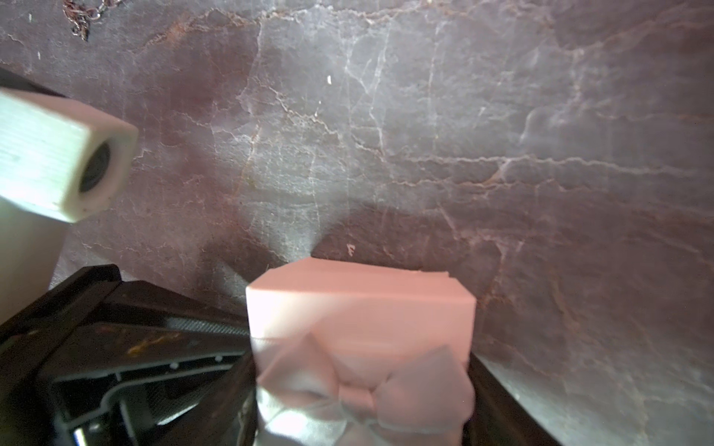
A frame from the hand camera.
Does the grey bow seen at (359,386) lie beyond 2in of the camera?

Yes.

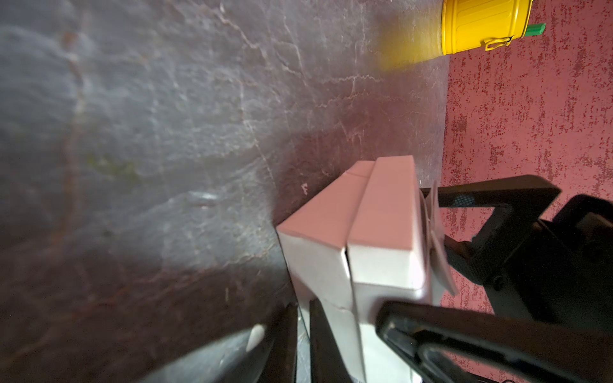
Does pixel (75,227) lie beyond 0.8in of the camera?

Yes.

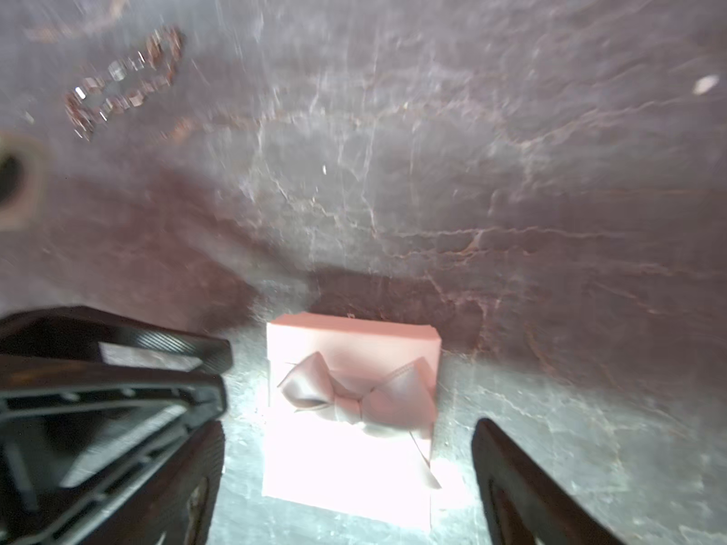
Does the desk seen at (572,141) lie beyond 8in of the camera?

No.

